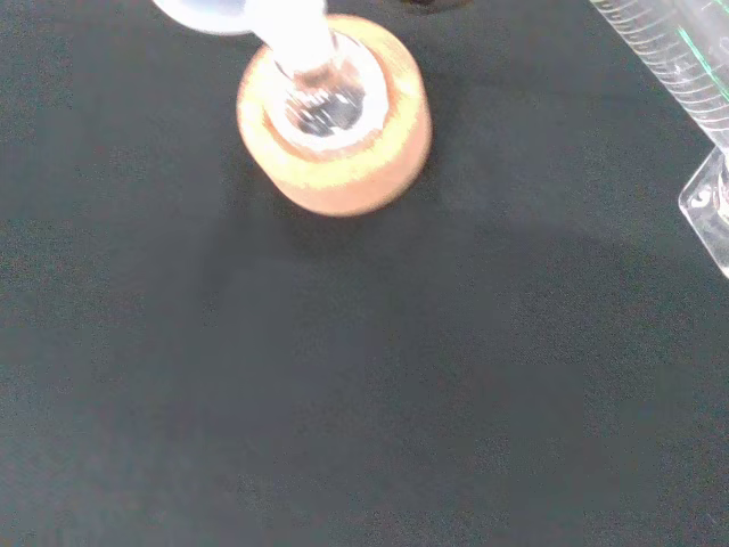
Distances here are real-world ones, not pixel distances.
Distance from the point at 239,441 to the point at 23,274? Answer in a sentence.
That's roughly 13.8 cm.

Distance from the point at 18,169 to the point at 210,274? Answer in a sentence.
That's roughly 12.2 cm.

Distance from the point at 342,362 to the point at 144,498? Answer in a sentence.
That's roughly 10.0 cm.

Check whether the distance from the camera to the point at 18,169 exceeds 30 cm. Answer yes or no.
Yes

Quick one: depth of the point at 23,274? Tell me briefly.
Around 33.6 cm.

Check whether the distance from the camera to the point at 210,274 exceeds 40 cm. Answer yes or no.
No

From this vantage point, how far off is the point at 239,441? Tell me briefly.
Estimated at 29.3 cm.

